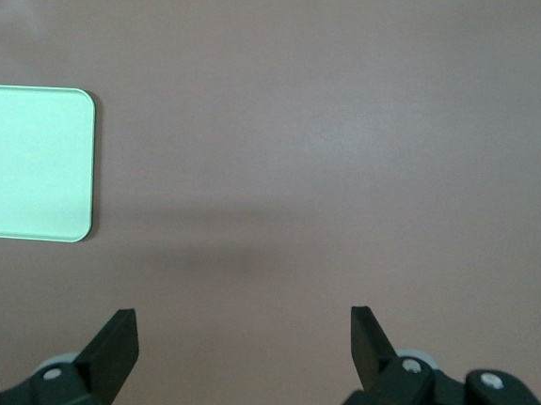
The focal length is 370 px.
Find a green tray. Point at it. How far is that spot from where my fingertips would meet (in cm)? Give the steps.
Where the fingertips would meet: pixel (244, 313), depth ≈ 16.4 cm
Green tray: pixel (28, 134), depth ≈ 63.0 cm
Ahead = object depth - fingertip depth = 63.0 - 16.4 = 46.6 cm
Right of the fingertips ≈ -40.8 cm
Down from the fingertips ≈ -14.0 cm
Distance = √(ahead² + right² + down²) = √(46.6² + (-40.8)² + (-14.0)²) = 63.5 cm
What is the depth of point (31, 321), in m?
0.646
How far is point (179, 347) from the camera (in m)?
0.633
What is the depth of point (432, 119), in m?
0.597
